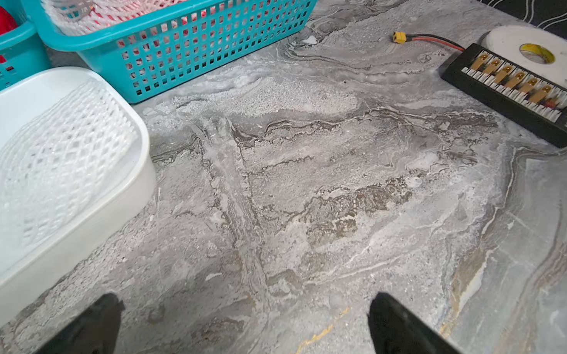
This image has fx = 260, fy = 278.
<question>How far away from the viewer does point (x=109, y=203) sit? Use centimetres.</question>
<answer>Roughly 17.7 centimetres.</answer>
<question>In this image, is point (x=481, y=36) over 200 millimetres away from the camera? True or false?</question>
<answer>True.</answer>
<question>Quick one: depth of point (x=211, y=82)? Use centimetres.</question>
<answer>Roughly 32.2 centimetres.</answer>
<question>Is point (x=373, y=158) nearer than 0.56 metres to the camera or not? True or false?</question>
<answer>True.</answer>
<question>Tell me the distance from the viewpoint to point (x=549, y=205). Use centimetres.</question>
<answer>Roughly 29.6 centimetres.</answer>
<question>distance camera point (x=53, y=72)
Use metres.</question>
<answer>Roughly 0.221 metres.</answer>
